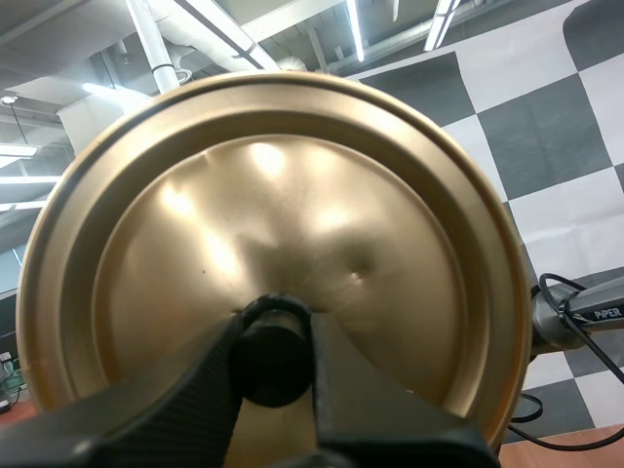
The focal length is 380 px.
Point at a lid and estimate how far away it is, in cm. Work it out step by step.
Pixel: (304, 185)
Edges: (34, 230), (524, 269)
Size in the image = sqrt((524 - 34)^2 + (269 - 230)^2) = 492 px
True size: about 18.2 cm
Depth = focal length * true size / size in the image = 380 * 18.2 / 492 = 14.1 cm
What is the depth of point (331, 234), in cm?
14.6
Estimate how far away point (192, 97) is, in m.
0.143
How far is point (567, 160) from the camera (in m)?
0.599
